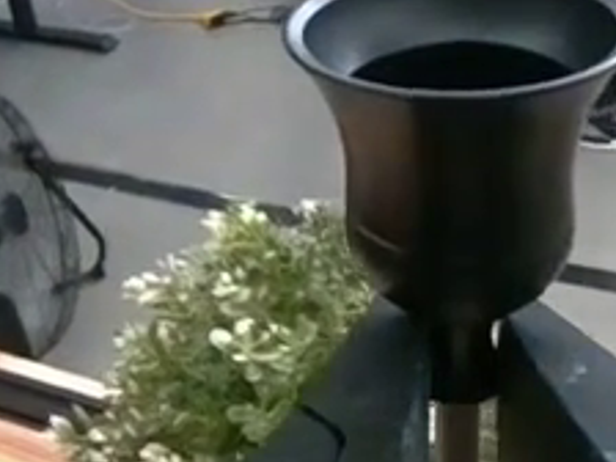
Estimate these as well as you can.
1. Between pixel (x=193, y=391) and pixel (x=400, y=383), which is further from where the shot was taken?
The farther one is pixel (x=193, y=391).
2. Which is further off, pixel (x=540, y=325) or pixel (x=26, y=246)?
pixel (x=26, y=246)
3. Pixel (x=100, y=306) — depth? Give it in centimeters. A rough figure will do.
195 cm or so.
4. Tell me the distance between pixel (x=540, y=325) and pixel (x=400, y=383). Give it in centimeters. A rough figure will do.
Close to 2 cm.
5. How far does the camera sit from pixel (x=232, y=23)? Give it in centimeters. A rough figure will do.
About 321 cm.
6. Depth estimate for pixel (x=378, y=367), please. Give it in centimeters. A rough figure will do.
Roughly 8 cm from the viewpoint.
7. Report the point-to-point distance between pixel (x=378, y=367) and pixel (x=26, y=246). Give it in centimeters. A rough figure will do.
I get 179 cm.
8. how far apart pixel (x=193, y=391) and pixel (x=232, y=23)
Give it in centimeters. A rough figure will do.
305 cm or so.
